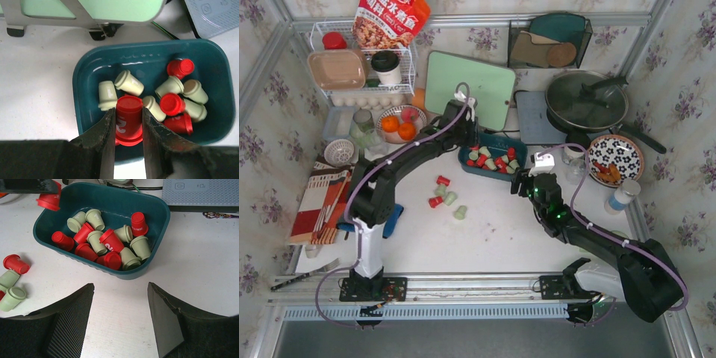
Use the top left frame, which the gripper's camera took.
The vector from the red capsule at <129, 121> to the spot at pixel <117, 146> has a length of 11.9 cm.
The spot at pixel <119, 62> has a depth from the camera of 25.8 cm.
From the viewpoint of this photo, the red capsule at <129, 121> is 13.1 cm away.
Along the camera's viewing axis, the spot at pixel <117, 146> is 23.1 cm out.
